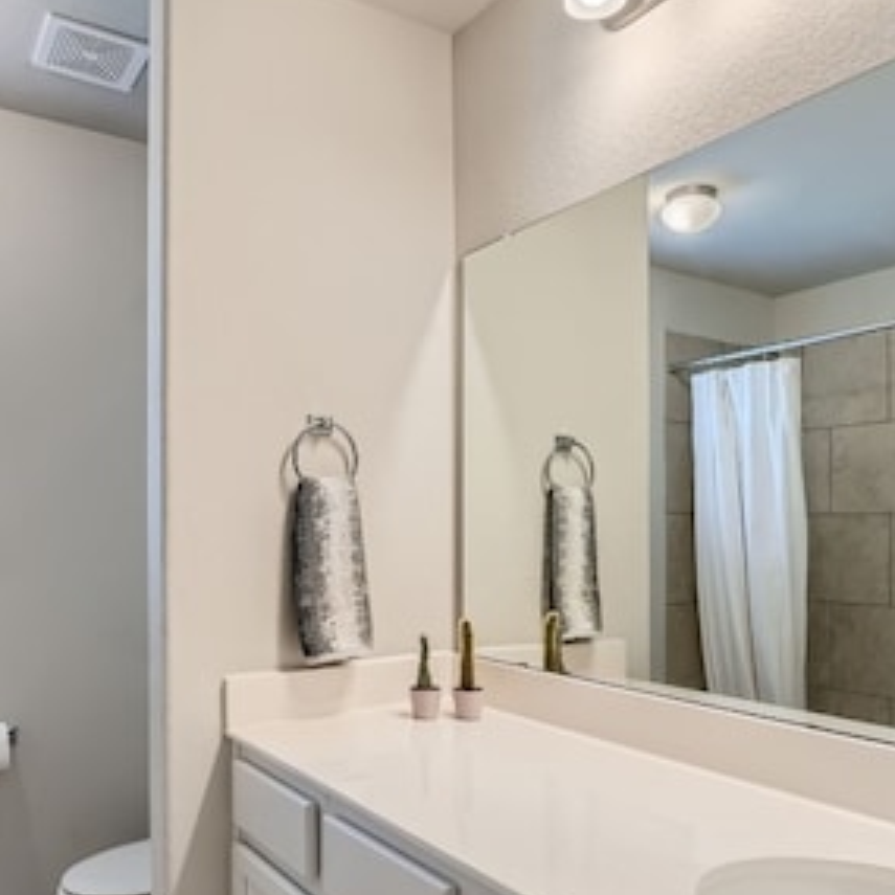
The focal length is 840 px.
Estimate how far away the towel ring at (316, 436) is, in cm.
182.6
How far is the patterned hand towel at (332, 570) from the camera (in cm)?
173.9
